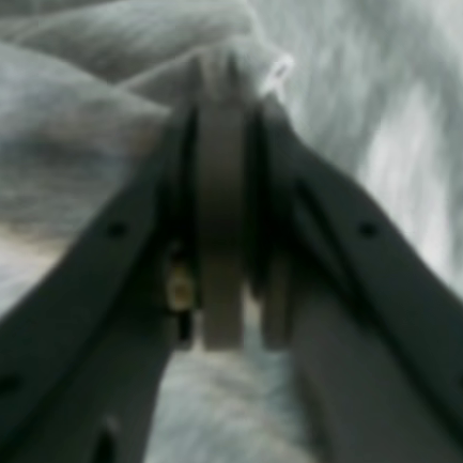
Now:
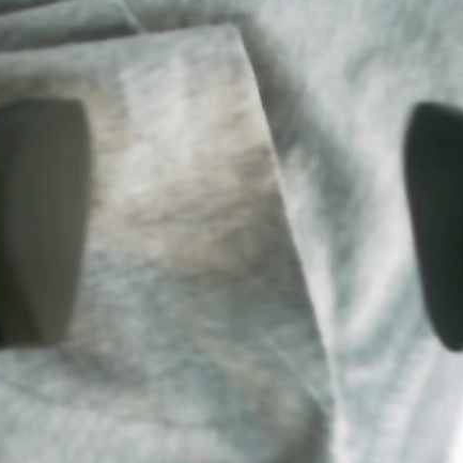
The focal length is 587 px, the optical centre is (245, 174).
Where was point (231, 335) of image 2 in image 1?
hidden
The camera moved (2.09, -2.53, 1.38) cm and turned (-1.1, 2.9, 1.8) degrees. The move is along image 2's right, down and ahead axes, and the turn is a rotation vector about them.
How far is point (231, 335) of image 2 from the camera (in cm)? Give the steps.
Same point in image 1: hidden, so can't triangulate
Depth ≈ 13.6 cm
